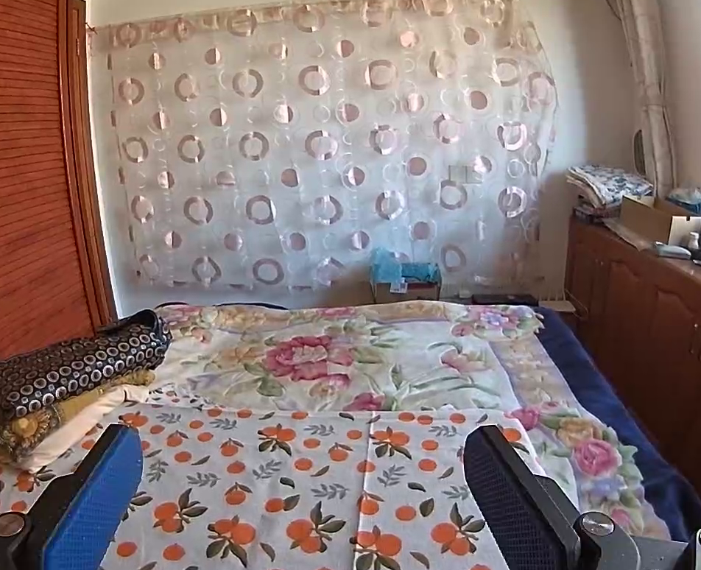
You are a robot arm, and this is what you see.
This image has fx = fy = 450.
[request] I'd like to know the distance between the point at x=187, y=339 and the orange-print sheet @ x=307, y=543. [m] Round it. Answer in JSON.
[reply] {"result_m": 1.1}
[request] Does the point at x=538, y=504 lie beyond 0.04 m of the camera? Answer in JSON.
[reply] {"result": true}
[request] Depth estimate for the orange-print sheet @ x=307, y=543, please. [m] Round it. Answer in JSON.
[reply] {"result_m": 0.3}
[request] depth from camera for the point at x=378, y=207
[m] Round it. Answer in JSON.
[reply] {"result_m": 2.3}
